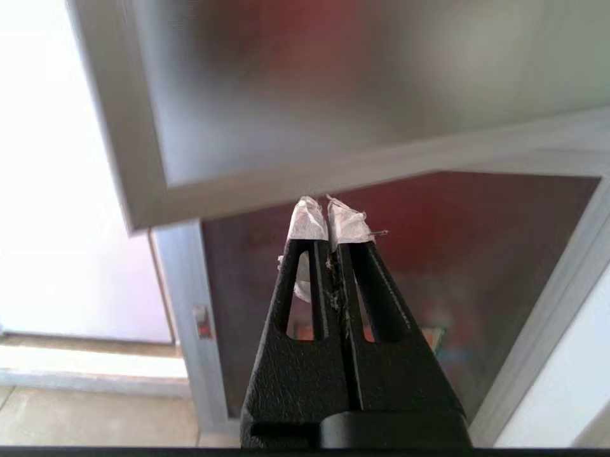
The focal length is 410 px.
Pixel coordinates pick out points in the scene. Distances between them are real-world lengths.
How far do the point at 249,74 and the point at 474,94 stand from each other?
0.207 metres

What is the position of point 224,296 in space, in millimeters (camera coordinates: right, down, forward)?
(-142, 118, 703)

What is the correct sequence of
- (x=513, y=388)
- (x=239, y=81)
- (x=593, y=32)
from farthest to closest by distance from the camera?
1. (x=513, y=388)
2. (x=593, y=32)
3. (x=239, y=81)

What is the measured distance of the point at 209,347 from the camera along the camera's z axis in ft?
2.578

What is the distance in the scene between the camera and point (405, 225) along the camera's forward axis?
0.604 metres

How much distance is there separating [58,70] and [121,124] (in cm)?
58.8

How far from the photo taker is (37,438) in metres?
1.100

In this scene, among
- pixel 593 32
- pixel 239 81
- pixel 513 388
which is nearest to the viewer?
pixel 239 81

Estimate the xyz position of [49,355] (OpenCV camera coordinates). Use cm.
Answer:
(-73.6, 36.4, 113.5)

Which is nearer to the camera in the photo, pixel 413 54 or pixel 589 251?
pixel 413 54

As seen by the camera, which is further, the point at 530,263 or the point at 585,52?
the point at 530,263

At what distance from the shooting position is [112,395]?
1.208m

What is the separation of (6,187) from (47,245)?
0.162 meters

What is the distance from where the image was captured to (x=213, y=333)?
29.93 inches

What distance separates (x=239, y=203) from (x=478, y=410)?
2.692 feet

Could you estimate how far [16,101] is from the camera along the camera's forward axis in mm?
731

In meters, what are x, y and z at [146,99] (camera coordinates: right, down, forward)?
(-0.100, -0.081, 0.252)

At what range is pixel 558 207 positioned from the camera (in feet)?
1.892

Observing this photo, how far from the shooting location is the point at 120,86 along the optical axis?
24.0cm

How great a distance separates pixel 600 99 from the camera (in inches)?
17.16

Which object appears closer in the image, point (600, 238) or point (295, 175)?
point (295, 175)

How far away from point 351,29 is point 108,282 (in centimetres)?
93.2

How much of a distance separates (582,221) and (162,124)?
1.913 feet
